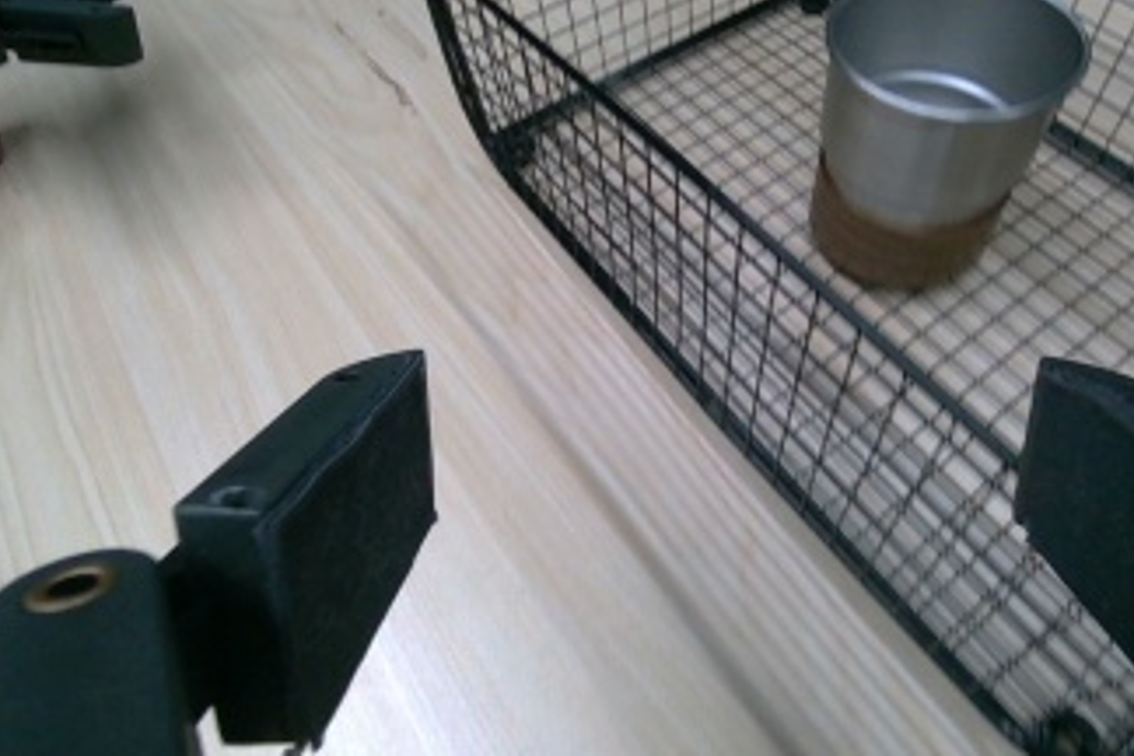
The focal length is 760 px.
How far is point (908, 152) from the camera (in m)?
0.23
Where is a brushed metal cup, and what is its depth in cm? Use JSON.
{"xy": [957, 50], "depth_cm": 27.2}
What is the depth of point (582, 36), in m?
0.39
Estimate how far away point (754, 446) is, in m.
0.25
